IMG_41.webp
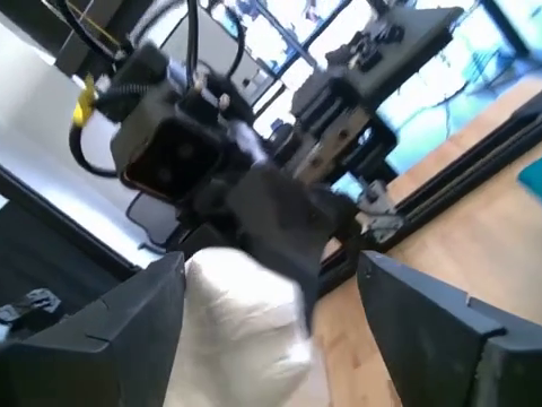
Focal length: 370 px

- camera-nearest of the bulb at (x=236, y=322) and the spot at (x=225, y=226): The bulb at (x=236, y=322)
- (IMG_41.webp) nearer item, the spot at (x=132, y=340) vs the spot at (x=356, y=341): The spot at (x=132, y=340)
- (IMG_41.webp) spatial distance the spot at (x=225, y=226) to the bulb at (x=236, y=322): 9.4 cm
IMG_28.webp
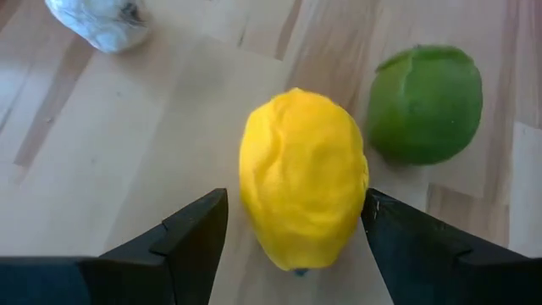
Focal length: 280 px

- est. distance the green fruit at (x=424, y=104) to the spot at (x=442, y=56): 2.3 cm
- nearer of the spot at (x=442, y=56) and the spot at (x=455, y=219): The spot at (x=442, y=56)
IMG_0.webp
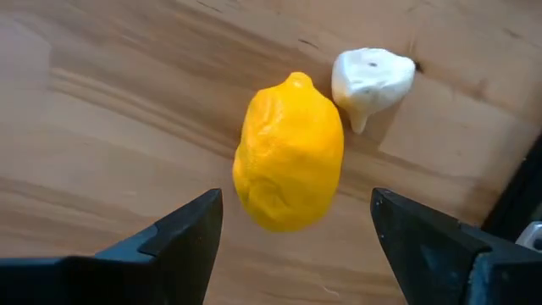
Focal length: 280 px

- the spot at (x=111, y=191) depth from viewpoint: 14.7 cm
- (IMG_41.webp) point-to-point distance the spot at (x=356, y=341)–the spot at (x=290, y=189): 46.5 cm
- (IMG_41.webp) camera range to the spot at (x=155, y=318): 7.3 cm
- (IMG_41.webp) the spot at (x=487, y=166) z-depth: 59.6 cm
